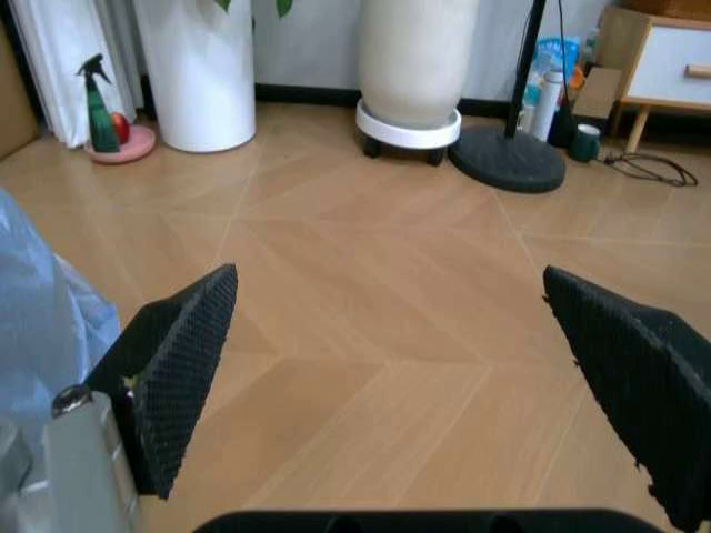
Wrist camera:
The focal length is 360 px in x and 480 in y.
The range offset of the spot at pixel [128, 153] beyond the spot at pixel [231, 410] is 56.0 cm.
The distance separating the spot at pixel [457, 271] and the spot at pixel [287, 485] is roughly 56.4 cm.
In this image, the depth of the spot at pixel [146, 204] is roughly 101.5 cm.
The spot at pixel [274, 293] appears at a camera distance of 80.3 cm.
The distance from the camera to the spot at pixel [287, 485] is 53.1 cm.
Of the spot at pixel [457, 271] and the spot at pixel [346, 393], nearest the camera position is the spot at pixel [346, 393].
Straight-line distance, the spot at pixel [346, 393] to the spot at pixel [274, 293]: 26.1 cm.
